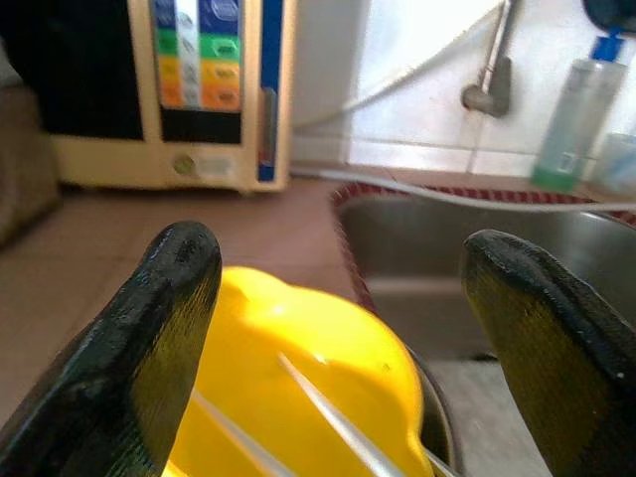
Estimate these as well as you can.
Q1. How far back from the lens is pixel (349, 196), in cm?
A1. 49.4

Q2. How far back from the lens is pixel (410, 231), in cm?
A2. 53.6

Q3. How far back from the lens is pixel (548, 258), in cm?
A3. 8.2

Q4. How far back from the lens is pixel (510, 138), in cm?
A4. 59.5

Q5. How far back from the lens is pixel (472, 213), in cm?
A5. 53.4

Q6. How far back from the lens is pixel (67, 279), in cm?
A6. 28.2

